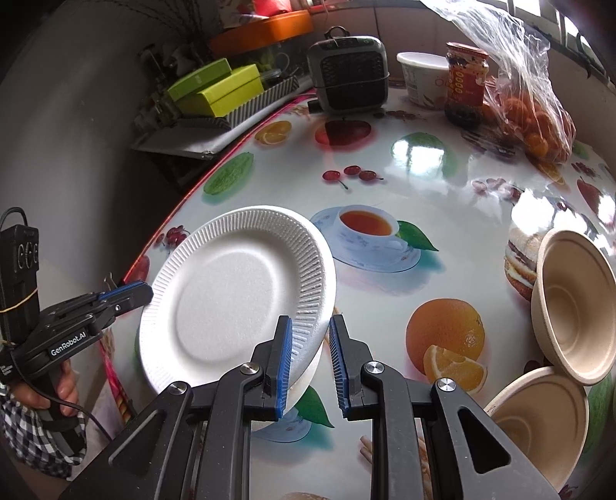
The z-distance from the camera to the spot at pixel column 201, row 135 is 47 centimeters.
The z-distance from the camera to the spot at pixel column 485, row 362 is 13 centimeters.
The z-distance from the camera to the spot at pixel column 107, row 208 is 76 centimeters.
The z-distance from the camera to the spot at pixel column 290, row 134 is 34 centimeters.
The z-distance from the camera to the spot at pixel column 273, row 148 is 33 centimeters.
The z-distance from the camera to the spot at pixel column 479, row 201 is 20 centimeters.
